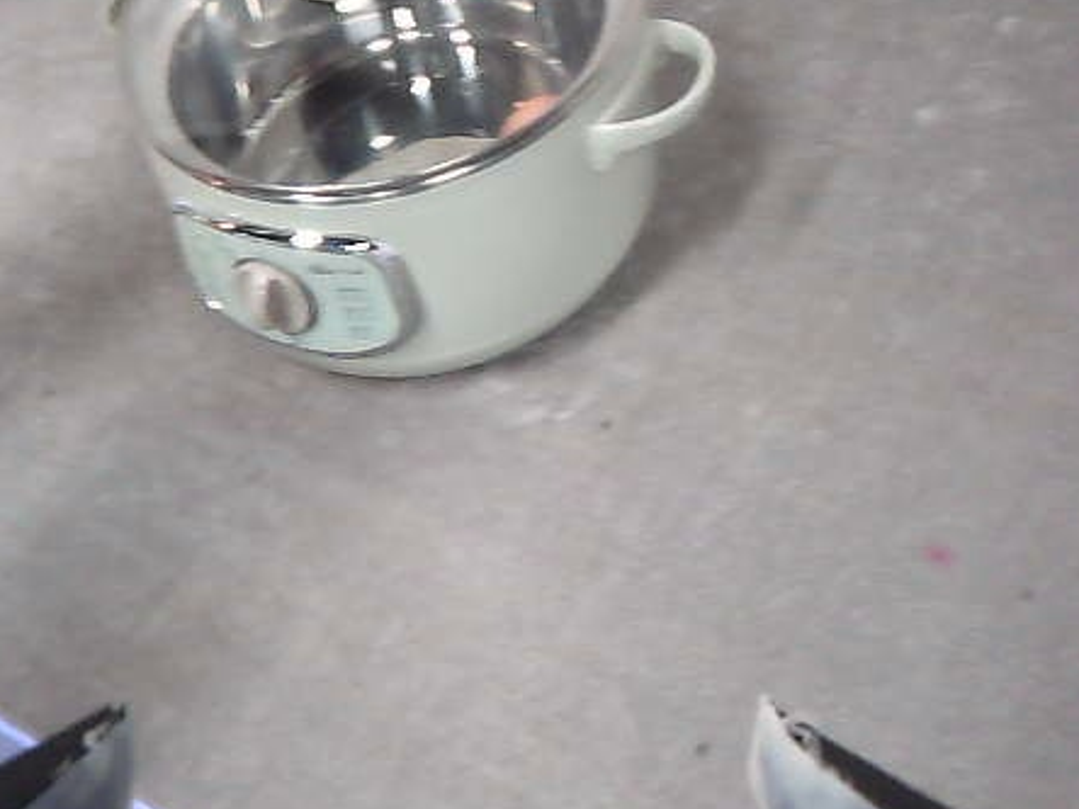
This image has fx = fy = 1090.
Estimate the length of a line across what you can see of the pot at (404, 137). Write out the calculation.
Real size ≈ 22.7 cm
Edge pixels: (149, 160), (654, 160)
Apparent size = 654 − 149 = 505 px
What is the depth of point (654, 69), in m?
0.477
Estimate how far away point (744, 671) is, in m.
0.452
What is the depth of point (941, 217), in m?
0.547
